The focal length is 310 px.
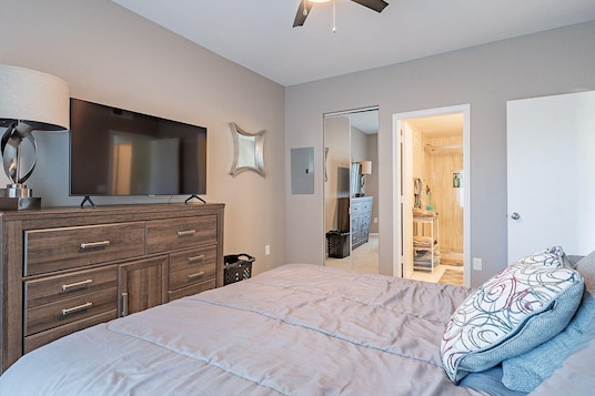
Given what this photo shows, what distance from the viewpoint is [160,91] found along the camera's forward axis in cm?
297

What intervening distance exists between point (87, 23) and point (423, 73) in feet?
10.8

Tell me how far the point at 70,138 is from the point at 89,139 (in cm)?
11

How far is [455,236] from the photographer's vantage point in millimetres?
5969

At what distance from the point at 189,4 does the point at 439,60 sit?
2.64 meters

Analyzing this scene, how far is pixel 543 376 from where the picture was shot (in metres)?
0.78

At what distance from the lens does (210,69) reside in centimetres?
346

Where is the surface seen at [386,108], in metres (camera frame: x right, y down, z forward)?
(1.11, -1.12, 3.82)

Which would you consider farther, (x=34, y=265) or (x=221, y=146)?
(x=221, y=146)

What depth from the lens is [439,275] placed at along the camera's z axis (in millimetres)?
4505

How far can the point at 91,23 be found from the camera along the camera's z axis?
2465mm

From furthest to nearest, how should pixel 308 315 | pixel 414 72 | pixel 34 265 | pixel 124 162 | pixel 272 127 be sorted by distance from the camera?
pixel 272 127
pixel 414 72
pixel 124 162
pixel 34 265
pixel 308 315

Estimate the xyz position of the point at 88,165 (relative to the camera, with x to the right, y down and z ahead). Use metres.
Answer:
(-1.45, -0.23, 2.23)

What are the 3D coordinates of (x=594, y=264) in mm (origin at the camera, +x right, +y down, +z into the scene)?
(982, 219, 1009)

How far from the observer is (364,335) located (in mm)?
1145

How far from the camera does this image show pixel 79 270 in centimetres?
197

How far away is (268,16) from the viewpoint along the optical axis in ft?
8.95

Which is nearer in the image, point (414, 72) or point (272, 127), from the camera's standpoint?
point (414, 72)

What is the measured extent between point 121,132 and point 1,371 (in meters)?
1.57

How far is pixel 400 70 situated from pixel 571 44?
5.26 ft

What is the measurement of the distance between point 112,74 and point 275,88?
2299mm

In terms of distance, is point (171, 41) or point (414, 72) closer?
point (171, 41)

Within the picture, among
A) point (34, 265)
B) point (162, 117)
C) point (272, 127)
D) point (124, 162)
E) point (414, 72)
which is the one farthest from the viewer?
point (272, 127)
